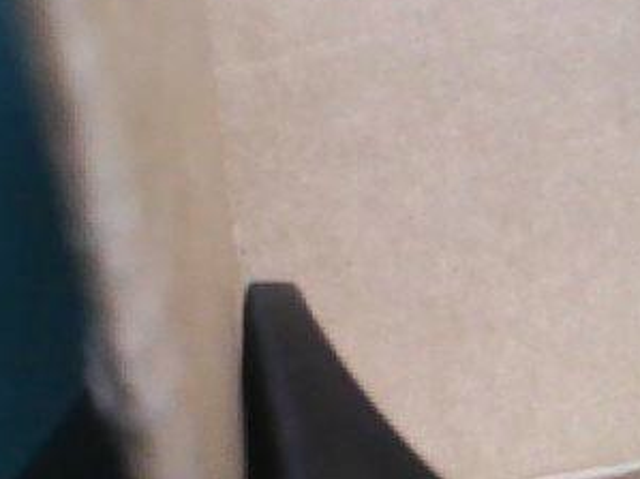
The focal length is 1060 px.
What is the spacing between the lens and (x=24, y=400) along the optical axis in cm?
20.4

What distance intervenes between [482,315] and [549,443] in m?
0.030

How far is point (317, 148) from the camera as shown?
0.660 feet

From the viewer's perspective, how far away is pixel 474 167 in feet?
0.677

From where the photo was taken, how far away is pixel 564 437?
0.225 metres

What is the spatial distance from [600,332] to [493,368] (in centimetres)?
2.2

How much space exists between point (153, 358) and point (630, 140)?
135 mm

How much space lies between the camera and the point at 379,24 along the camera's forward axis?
0.196 m

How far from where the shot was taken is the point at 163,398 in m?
0.093

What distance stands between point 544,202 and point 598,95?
2.3 centimetres

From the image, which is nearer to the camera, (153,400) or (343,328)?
(153,400)

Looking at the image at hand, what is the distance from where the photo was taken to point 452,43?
0.652ft

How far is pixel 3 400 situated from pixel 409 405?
79mm

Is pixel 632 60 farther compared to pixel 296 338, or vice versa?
pixel 632 60

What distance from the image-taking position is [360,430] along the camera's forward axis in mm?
89

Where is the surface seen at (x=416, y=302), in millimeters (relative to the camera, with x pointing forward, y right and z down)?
(212, 18, 12)

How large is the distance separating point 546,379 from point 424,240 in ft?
0.125

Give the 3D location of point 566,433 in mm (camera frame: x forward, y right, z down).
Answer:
(225, 48, 37)

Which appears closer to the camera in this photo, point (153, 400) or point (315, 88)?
point (153, 400)

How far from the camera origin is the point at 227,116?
19.7cm

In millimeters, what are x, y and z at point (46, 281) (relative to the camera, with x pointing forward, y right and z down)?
(196, -51, 8)
